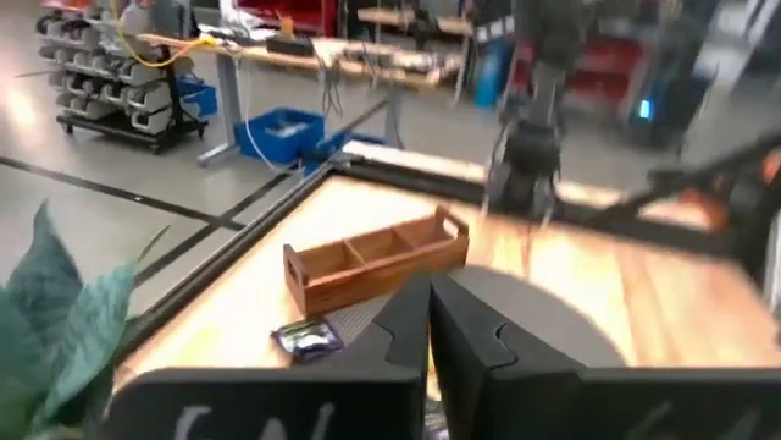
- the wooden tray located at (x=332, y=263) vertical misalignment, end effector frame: down 17.5 cm
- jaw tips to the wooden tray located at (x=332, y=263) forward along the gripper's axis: 38.2 cm
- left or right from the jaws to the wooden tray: left
